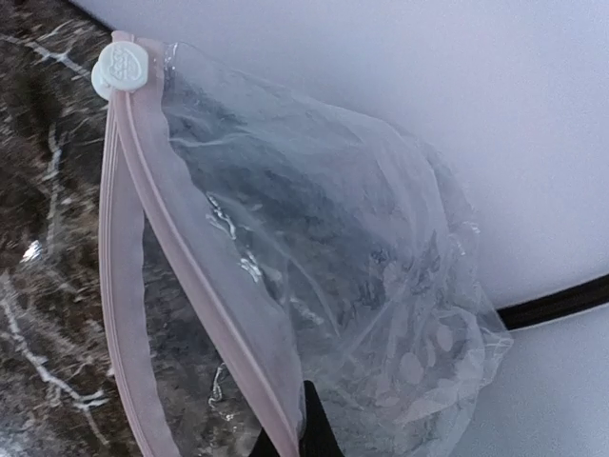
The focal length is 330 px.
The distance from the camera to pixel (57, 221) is 28.2 centimetres.
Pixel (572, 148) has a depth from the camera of 25.3 centimetres.
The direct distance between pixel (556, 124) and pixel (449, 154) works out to 13.1 centimetres.
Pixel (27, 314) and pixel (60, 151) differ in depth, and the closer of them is pixel (27, 314).
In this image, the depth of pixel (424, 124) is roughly 33.2 centimetres.
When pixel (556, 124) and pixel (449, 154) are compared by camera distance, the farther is pixel (449, 154).
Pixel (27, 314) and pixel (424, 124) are 46.2 centimetres apart.
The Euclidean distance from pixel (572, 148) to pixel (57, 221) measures 55.3 centimetres.
